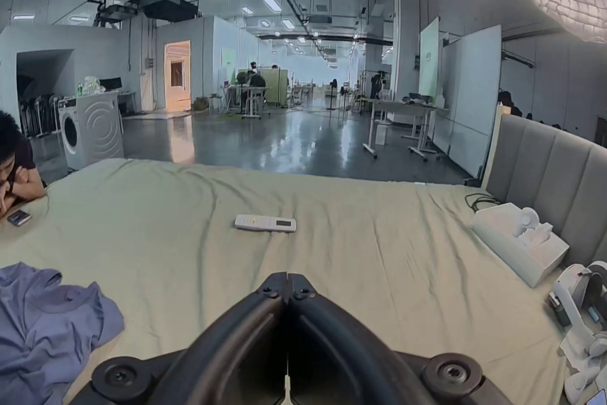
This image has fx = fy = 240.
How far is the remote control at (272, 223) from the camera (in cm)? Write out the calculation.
Physical size ≈ 15.8 cm
Edge pixels: (235, 220), (295, 226)
Size in the image = √((295 - 235)² + (226 - 220)²) = 60 px
Distance from the camera = focal length · physical size / size in the image = 240 · 15.8 / 60 = 63.2 cm
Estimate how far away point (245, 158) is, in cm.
284.4
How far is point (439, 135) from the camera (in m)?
3.459
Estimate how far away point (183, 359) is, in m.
0.050
